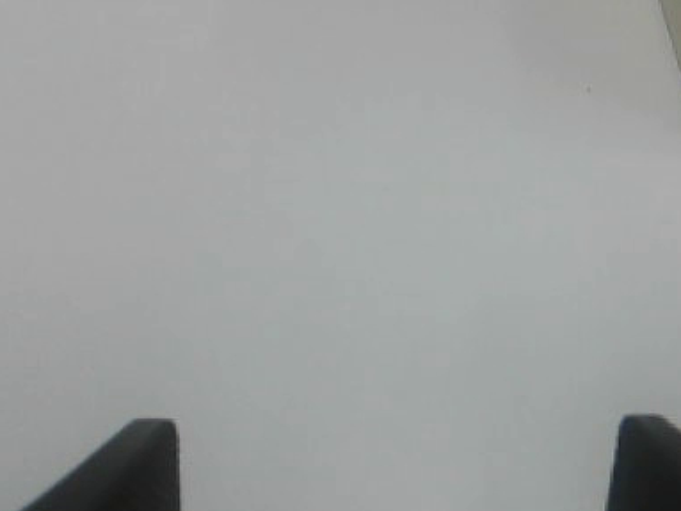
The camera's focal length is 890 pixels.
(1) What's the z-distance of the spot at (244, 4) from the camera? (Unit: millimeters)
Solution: 461
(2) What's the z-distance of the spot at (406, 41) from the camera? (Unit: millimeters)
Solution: 444
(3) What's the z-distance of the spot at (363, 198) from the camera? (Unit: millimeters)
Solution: 395
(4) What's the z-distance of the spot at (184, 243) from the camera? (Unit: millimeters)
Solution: 384
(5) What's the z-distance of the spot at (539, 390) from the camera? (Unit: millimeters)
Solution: 344
